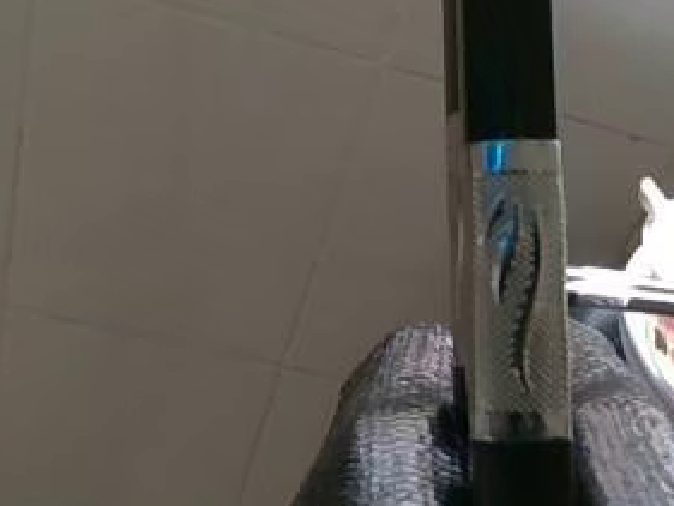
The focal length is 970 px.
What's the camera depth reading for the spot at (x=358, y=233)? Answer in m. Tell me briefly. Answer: The camera sees the spot at (x=358, y=233) at a depth of 0.590 meters.
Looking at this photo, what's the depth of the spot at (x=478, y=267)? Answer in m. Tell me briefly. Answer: The spot at (x=478, y=267) has a depth from the camera of 0.065 meters.
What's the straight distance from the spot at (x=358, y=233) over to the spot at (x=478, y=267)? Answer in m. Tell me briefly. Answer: Taking depth into account, the spot at (x=358, y=233) and the spot at (x=478, y=267) are 0.525 meters apart.
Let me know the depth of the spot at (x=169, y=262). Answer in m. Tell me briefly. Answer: The camera sees the spot at (x=169, y=262) at a depth of 0.605 meters.
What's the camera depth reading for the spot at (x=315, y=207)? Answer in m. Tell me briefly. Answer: The depth of the spot at (x=315, y=207) is 0.581 meters.
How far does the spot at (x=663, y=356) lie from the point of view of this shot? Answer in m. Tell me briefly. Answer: The spot at (x=663, y=356) sits 0.338 meters from the camera.
